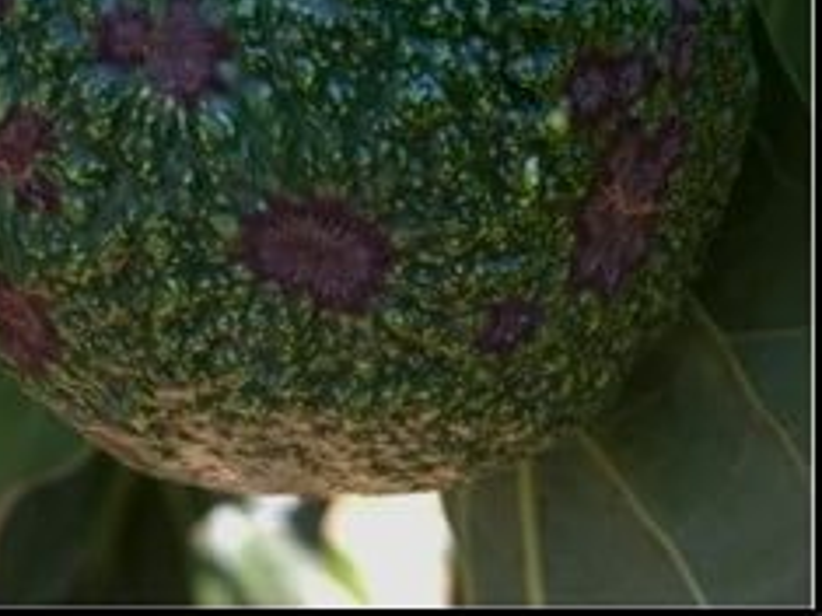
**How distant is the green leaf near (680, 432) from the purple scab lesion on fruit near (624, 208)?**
6.4cm

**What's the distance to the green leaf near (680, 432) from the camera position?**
42.8cm

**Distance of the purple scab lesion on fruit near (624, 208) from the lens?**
37.1cm

